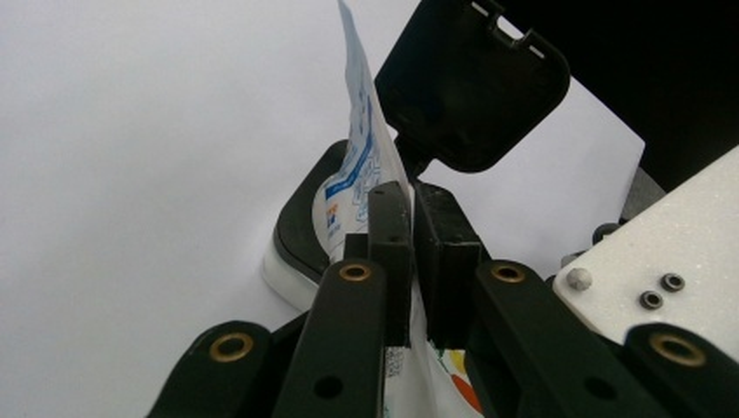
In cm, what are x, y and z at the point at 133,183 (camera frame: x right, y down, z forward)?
(-14.3, -1.5, 22.7)

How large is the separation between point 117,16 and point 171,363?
243 mm

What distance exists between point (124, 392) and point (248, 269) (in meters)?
0.085

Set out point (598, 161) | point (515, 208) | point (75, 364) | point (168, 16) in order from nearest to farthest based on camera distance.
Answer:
point (75, 364)
point (168, 16)
point (515, 208)
point (598, 161)

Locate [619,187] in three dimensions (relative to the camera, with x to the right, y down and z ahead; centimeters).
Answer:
(26.2, -2.3, 39.3)

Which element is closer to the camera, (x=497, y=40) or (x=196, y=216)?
(x=497, y=40)

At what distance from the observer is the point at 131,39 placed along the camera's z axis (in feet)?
0.870

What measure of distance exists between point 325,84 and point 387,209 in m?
0.241

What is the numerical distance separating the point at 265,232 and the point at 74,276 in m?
0.103

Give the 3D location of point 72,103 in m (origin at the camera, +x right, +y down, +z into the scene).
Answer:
(-0.185, -0.066, 0.233)

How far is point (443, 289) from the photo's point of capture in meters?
0.082

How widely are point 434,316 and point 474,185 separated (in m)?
0.255

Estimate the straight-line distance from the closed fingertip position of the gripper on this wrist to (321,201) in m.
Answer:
0.072

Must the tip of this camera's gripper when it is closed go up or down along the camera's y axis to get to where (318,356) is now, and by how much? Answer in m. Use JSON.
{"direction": "down", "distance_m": 0.019}

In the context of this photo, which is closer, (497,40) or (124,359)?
(497,40)

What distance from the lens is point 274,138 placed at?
0.899 ft

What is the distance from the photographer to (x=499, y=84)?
163 mm

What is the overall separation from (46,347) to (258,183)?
5.48 inches

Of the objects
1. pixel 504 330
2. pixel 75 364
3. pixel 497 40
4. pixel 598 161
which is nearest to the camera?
pixel 504 330

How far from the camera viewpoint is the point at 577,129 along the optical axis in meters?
0.407

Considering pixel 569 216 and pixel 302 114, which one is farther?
pixel 569 216

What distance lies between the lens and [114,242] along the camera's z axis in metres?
0.211

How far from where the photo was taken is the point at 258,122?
27.4 centimetres

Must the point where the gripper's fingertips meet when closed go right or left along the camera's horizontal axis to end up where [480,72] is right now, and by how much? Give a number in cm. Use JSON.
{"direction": "right", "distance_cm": 3.8}

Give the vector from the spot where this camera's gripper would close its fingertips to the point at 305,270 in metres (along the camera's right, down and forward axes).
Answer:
(-0.038, 0.025, 0.055)

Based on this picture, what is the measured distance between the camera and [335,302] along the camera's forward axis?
0.066m

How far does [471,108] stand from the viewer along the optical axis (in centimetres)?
17.5
